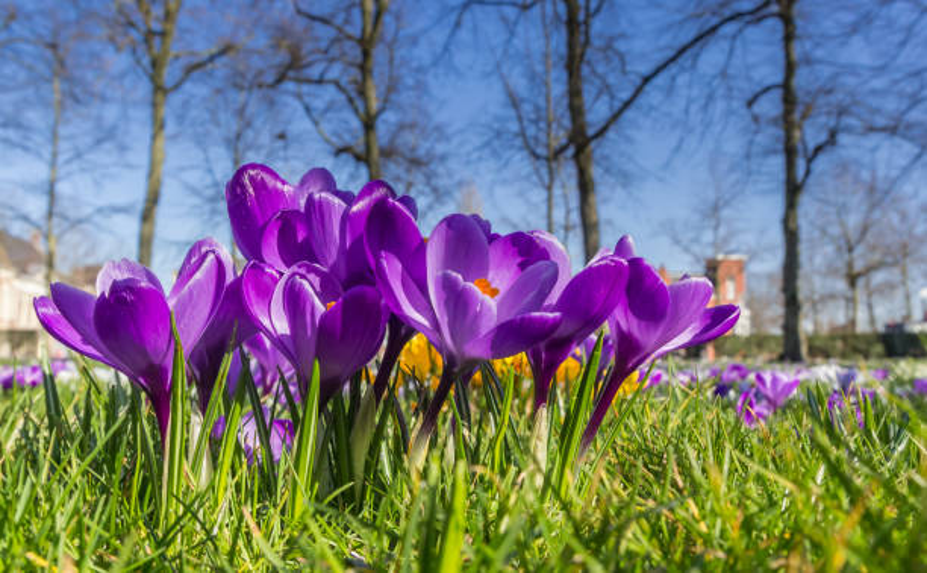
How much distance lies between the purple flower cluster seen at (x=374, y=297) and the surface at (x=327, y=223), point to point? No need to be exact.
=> Around 0.04 m, point to point.
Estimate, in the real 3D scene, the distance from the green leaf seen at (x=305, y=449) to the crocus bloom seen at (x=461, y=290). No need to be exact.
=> Looks like 0.07 m.
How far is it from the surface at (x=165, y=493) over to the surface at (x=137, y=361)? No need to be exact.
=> It's about 0.04 m.
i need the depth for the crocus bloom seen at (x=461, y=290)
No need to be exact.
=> 0.22 m from the camera.
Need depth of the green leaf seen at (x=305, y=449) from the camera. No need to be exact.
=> 0.23 m, roughly.
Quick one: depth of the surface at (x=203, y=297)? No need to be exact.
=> It's 0.24 m away.
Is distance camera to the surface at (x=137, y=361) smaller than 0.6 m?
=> Yes.
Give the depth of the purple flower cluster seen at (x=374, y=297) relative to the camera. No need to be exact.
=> I'd say 0.23 m.
